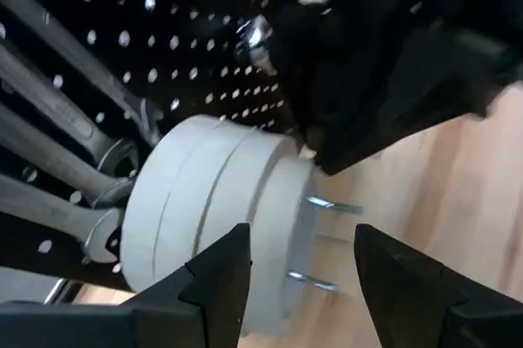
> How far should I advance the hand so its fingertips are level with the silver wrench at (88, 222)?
Around 1.8in.
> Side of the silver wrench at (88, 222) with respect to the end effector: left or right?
Left.
